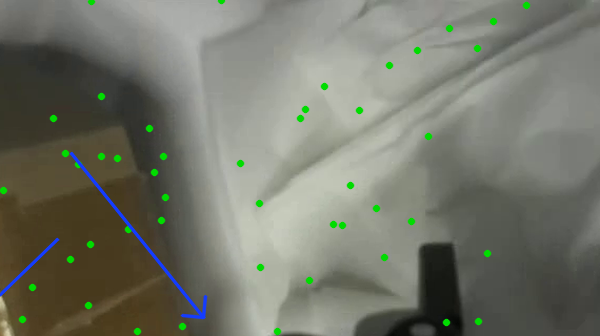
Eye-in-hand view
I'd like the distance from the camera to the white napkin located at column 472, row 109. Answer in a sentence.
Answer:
Looking through the camera, the white napkin located at column 472, row 109 is about 191 millimeters away.
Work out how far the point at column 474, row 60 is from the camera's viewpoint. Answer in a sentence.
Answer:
The camera sees the point at column 474, row 60 at a depth of 195 millimeters.
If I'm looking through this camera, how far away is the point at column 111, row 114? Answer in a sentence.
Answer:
Measured from the camera, the point at column 111, row 114 is 216 millimeters away.
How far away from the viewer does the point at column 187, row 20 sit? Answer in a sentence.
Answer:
The distance between the camera and the point at column 187, row 20 comes out to 229 millimeters.
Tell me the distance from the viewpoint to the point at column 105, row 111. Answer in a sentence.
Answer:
The point at column 105, row 111 is at a depth of 216 millimeters.
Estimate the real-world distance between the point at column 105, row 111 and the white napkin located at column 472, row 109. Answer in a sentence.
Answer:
The point at column 105, row 111 and the white napkin located at column 472, row 109 are 97 millimeters apart.
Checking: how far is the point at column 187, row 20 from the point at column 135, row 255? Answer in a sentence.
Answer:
A string stretched from the point at column 187, row 20 to the point at column 135, row 255 would measure 69 millimeters.
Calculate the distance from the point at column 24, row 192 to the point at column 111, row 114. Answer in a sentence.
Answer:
As the crow flies, the point at column 24, row 192 to the point at column 111, row 114 is 33 millimeters.
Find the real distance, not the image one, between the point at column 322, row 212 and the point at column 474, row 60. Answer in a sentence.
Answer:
In the real scene, the point at column 322, row 212 and the point at column 474, row 60 are separated by 56 millimeters, point to point.
